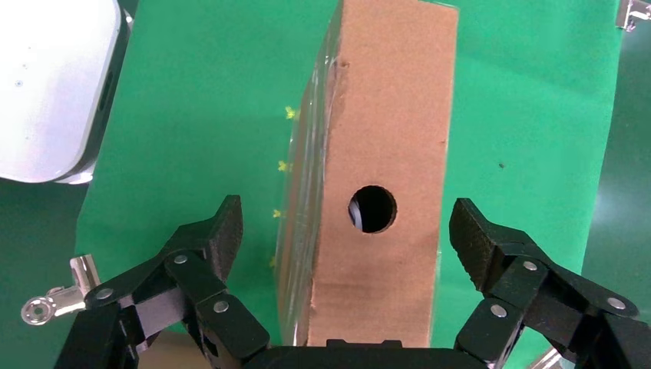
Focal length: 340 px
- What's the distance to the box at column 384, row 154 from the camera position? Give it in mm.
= 135
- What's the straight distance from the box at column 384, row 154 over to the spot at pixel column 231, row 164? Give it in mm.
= 228
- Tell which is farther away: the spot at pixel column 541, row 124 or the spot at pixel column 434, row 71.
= spot at pixel column 541, row 124
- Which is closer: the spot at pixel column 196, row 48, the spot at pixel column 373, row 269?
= spot at pixel column 373, row 269
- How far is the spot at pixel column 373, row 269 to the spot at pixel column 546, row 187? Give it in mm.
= 328
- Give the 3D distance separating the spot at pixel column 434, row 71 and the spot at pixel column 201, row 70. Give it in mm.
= 264
